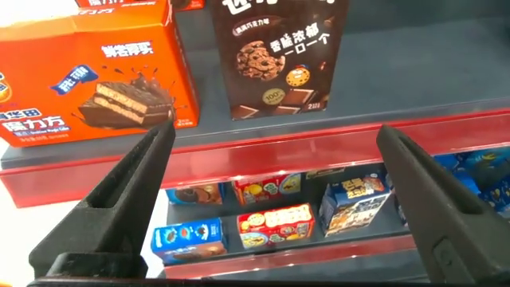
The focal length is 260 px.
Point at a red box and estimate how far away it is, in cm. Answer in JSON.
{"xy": [272, 226], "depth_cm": 48.6}
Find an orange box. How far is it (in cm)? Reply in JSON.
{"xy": [96, 80], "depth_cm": 18.3}
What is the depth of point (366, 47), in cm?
29.1
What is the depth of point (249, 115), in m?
0.226
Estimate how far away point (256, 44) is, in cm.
16.9
